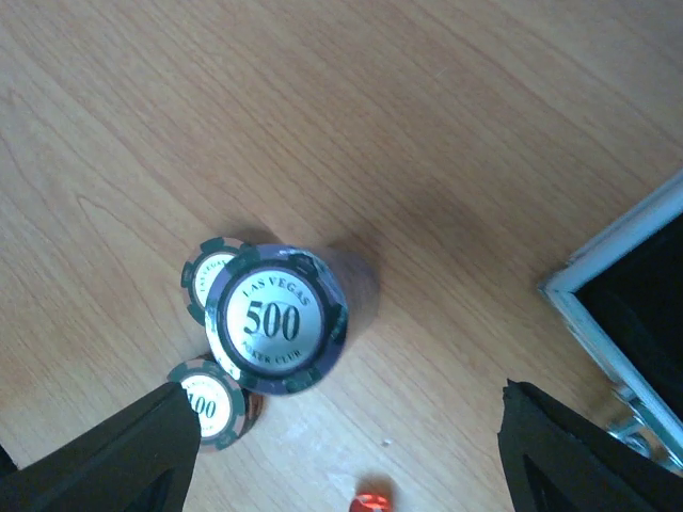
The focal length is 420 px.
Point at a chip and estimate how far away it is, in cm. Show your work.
Pixel: (228, 410)
Opposite edges: (202, 359), (238, 439)
Span in the image = sqrt((238 - 202)^2 + (439 - 359)^2) = 88 px
True span: about 3.6 cm
Distance = focal length * true span / span in the image = 420 * 3.6 / 88 = 17.2 cm
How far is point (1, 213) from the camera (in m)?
0.213
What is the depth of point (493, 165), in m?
0.164
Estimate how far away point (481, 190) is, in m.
0.164
